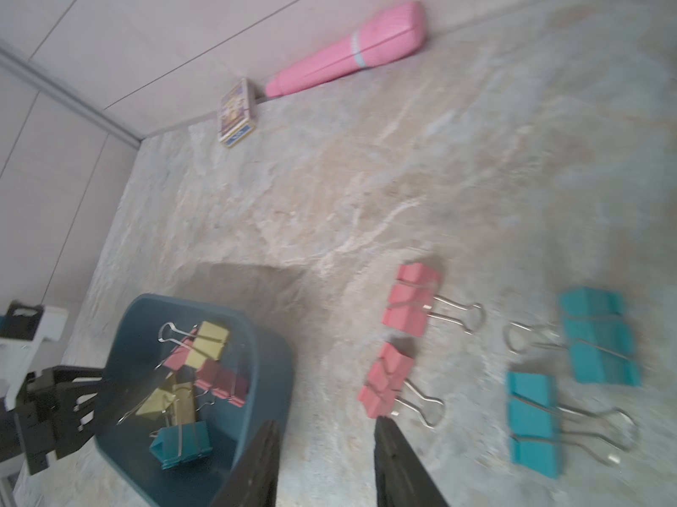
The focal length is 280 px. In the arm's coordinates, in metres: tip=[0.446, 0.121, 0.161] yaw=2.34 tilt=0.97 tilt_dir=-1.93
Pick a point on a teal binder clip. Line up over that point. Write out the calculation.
Teal binder clip: pixel (182, 444)
Where the gripper would land: (430, 409)
Offset right in the picture: about -0.235 m
Offset up in the picture: about -0.037 m
Picture right, in the arm's axes = (cos(yaw), sin(yaw)) = (cos(2.34), sin(2.34)) = (-0.696, 0.718)
Picture up, in the arm's axes = (-sin(yaw), cos(yaw)) = (-0.718, -0.696)
Move = offset right * picture right + offset up * picture up = -0.235 * (-0.696, 0.718) + (-0.037) * (-0.718, -0.696) = (0.190, -0.143) m
Goal = tip + move = (0.446, 0.121) + (0.190, -0.143) = (0.636, -0.022) m
Length of the move = sqrt(0.190^2 + (-0.143)^2) = 0.238 m
Lined up already (within 0.02 m)? 0.238 >= 0.02, so no
